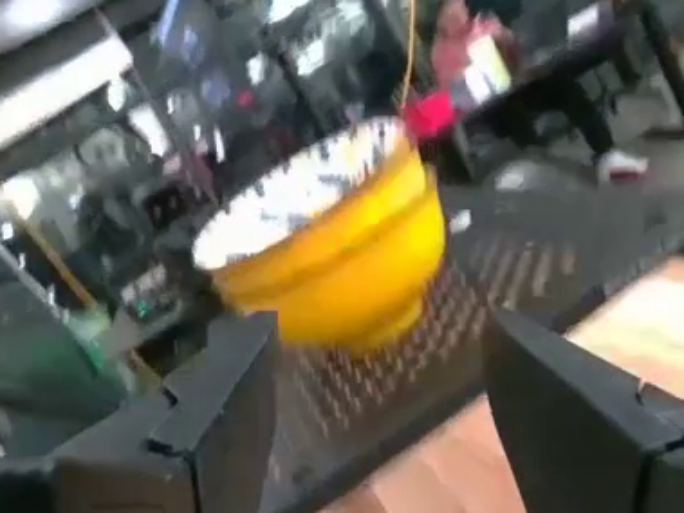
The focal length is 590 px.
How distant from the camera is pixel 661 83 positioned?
171.85 inches

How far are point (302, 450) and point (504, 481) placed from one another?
0.210m

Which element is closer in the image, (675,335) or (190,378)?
(190,378)

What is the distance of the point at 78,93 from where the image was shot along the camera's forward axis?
11.656 feet

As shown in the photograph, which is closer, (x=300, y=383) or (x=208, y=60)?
(x=300, y=383)

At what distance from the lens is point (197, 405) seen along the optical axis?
0.068 meters

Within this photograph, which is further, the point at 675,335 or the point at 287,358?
the point at 675,335

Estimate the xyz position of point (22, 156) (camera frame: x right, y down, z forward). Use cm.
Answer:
(-192.9, -60.5, 346.2)

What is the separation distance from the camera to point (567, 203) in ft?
1.035

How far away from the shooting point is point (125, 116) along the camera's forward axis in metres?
3.644

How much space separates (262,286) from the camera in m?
0.240

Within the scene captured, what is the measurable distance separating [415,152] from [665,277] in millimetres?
332

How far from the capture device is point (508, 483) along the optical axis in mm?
383

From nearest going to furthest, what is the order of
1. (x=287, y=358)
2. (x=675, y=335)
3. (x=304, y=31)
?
(x=287, y=358) → (x=675, y=335) → (x=304, y=31)

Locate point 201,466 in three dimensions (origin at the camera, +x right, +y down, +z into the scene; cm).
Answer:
(-1.5, 2.2, 6.1)

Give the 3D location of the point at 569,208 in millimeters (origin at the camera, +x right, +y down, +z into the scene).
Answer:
(119, -25, 306)

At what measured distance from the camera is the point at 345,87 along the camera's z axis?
12.081 ft

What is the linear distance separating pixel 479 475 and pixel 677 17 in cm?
522.3

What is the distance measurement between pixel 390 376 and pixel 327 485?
0.057 metres

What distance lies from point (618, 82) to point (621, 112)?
0.846ft

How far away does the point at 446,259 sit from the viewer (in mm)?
338

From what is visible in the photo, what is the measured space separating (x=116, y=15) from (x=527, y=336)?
4.094 meters

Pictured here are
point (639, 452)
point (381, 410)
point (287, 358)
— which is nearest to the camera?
point (639, 452)
